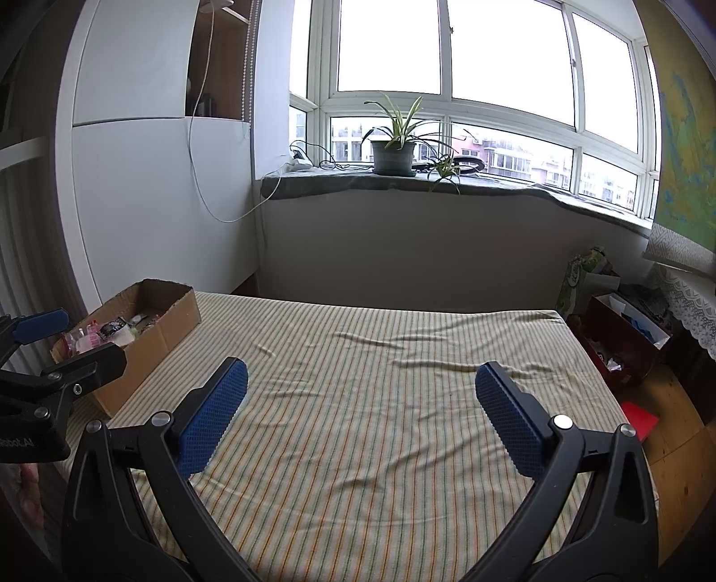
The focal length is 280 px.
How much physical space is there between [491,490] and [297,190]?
855 millimetres

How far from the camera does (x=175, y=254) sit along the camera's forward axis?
53.1cm

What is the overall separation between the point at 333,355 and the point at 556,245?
32.25 inches

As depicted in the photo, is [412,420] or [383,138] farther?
[383,138]

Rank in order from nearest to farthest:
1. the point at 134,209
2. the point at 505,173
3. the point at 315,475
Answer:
the point at 315,475 → the point at 134,209 → the point at 505,173

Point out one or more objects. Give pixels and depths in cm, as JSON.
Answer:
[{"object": "box", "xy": [166, 331], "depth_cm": 32.6}]

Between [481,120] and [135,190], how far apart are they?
157.3 cm

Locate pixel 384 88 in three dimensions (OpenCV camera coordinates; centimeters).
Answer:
(14.1, -108.4, 126.2)

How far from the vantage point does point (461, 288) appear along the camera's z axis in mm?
851

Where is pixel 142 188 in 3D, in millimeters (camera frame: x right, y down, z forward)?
(-431, -188, 400)

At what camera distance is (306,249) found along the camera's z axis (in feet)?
2.90

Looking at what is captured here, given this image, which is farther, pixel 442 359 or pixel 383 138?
pixel 383 138

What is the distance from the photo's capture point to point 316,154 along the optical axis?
130.5 centimetres

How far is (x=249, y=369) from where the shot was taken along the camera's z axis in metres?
0.33

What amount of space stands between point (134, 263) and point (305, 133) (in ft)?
4.09

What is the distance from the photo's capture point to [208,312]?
1.450 ft

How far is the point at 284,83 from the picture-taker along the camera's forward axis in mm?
865

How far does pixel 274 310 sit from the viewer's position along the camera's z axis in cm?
45.7
